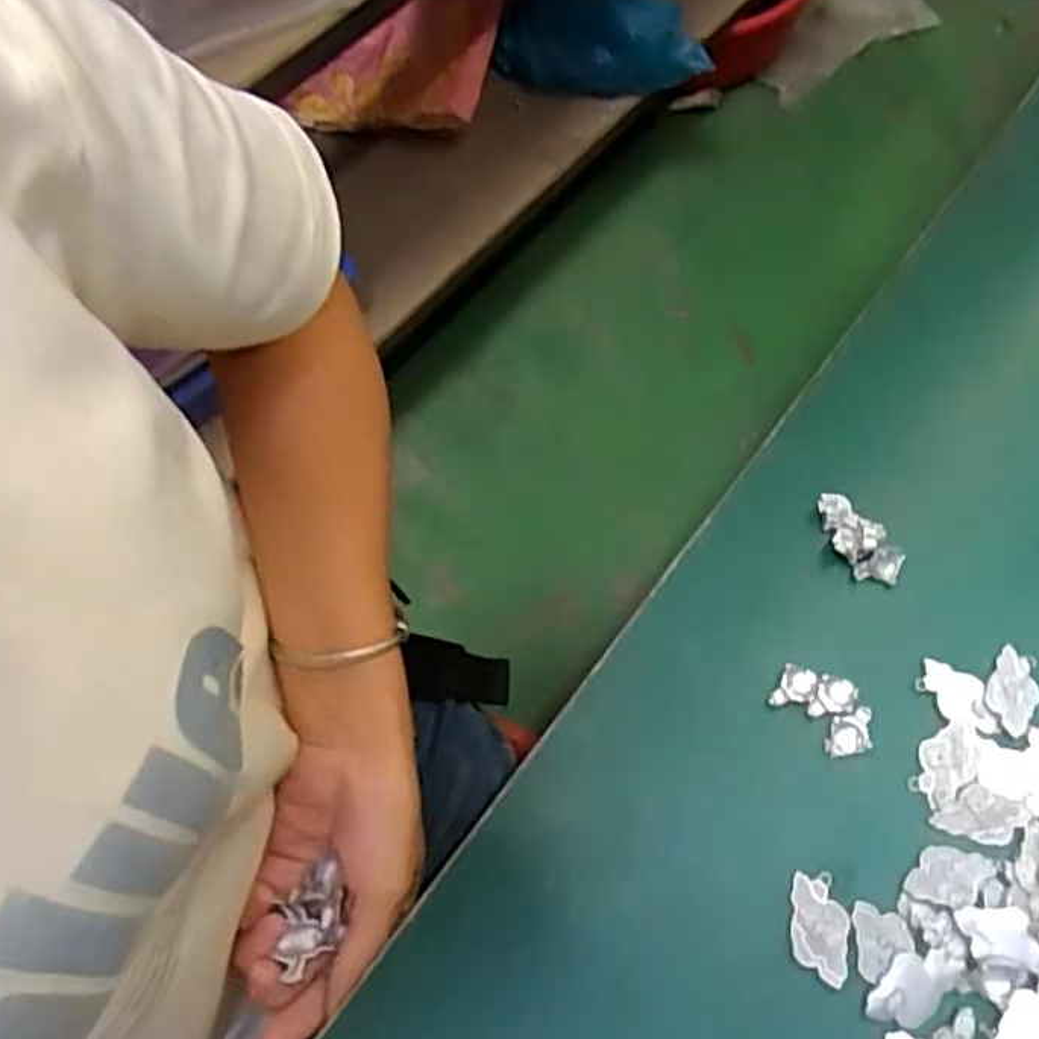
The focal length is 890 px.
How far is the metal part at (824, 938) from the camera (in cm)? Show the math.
Edges: (825, 874), (825, 985)
Physical span ~ 4.3 cm
Span in the image = 985 - 874 = 111 px
Distance from the camera = focal length * physical span / span in the image = 890 * 4.3 / 111 = 34.5 cm
